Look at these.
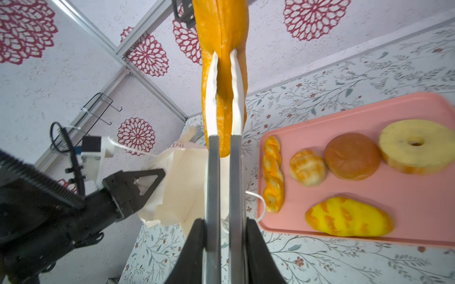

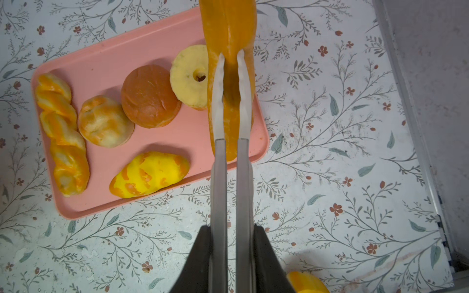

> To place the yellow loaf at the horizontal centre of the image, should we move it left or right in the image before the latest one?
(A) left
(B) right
(A) left
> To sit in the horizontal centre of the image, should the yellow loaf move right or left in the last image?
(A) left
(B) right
(B) right
